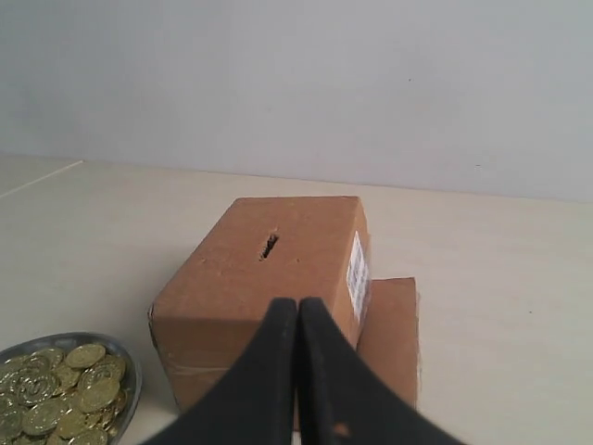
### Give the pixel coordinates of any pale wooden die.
I'd need a view that shows the pale wooden die, and this one doesn't.

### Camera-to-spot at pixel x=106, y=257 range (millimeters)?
Approximately 628mm.

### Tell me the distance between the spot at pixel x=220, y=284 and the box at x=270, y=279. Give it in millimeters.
Roughly 38mm.

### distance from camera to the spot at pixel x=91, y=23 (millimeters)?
Approximately 868mm.

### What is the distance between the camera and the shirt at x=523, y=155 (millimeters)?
I can't find the shirt in this picture.

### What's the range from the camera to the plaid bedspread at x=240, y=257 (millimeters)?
I can't answer that: there isn't a plaid bedspread in the photo.

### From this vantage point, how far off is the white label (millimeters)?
Maybe 396mm.

